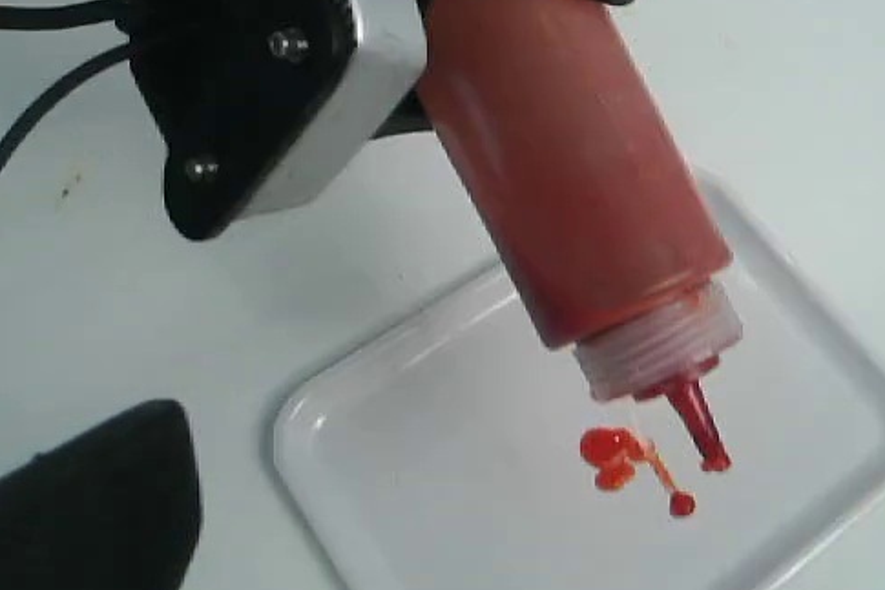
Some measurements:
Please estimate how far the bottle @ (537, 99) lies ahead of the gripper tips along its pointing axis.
128 mm
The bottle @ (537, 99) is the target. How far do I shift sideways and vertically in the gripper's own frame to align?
3 mm to the left / 32 mm up
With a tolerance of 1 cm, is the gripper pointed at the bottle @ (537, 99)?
No
